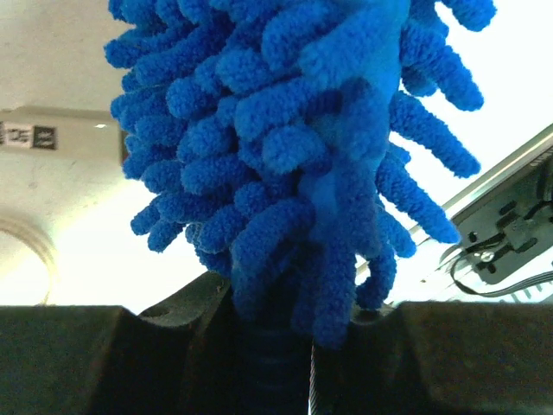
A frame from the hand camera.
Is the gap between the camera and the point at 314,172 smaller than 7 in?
yes
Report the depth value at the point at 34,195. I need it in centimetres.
about 23.9 cm
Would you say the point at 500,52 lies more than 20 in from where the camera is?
no
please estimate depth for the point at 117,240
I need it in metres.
about 0.253 m
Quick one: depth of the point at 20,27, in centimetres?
about 21.2 cm
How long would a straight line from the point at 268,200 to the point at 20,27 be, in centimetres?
about 23.5 cm
